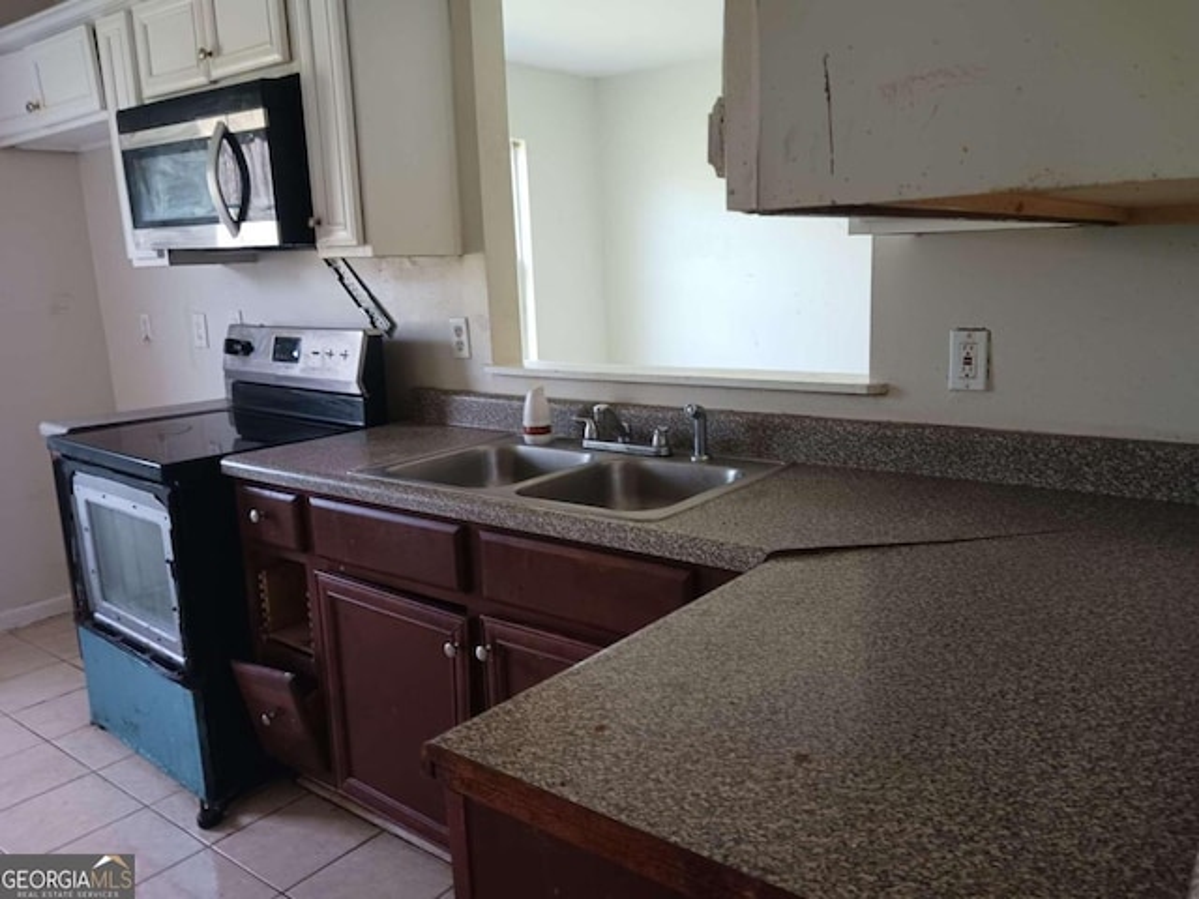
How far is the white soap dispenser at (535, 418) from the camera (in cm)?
230.9
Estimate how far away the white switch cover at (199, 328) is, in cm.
341.2
